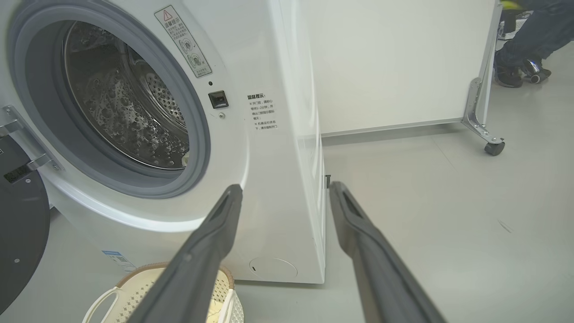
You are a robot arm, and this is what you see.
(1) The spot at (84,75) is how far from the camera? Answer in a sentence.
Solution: It's roughly 0.457 m from the lens.
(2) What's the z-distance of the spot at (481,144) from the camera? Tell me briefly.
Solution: 0.814 m or so.
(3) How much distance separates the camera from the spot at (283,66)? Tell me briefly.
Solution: Maybe 0.245 m.
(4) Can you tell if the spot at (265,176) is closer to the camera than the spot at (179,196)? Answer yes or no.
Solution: yes
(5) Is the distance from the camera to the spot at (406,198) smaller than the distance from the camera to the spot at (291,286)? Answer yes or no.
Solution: no
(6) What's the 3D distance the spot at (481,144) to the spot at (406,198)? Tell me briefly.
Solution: Somewhere around 0.435 m.
